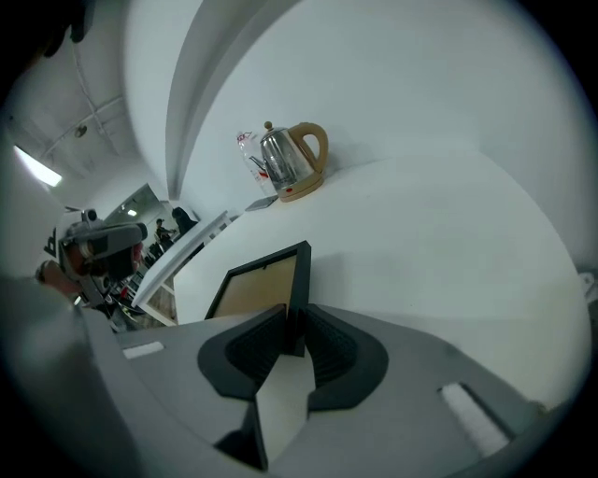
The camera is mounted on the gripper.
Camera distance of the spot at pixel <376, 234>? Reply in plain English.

About 7.6 in.

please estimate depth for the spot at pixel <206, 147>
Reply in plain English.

32.1 in.

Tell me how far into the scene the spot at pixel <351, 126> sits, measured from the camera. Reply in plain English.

The depth is 14.1 in.

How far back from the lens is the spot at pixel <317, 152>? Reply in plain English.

It's about 16.5 in away.

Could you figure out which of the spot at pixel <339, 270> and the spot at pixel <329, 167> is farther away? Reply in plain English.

The spot at pixel <329, 167> is the farther one.

